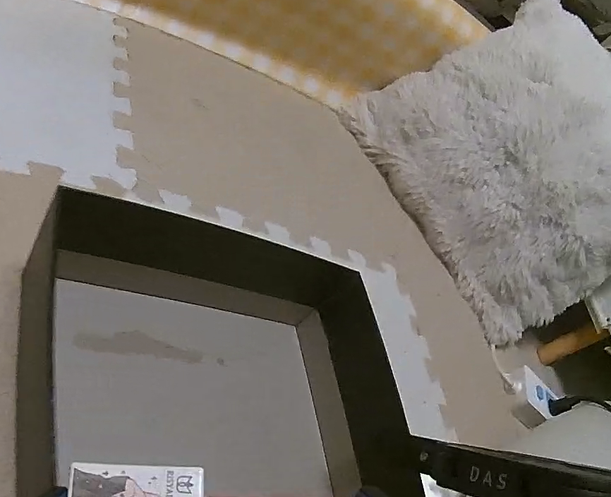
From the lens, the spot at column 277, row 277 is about thirty-three centimetres away.
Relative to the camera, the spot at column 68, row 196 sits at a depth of twenty-three centimetres.
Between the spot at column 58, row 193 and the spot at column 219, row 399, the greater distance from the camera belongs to the spot at column 219, row 399.
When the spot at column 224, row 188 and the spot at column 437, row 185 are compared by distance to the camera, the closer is the spot at column 224, row 188.
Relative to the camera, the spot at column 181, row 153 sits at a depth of forty-three centimetres.
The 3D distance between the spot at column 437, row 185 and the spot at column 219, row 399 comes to forty-two centimetres.
